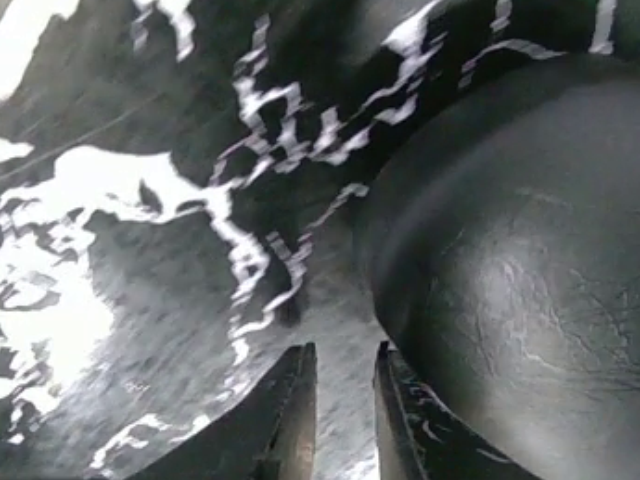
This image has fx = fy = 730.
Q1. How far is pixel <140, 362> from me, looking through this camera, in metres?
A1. About 0.153 m

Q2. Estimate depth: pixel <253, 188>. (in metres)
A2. About 0.131 m

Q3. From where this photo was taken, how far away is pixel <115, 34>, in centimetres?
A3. About 11.2 cm

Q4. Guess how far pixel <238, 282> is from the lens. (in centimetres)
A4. About 14.4 cm

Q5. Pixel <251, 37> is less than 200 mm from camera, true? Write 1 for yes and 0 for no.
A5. 1

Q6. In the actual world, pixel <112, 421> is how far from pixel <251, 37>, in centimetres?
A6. About 9.3 cm

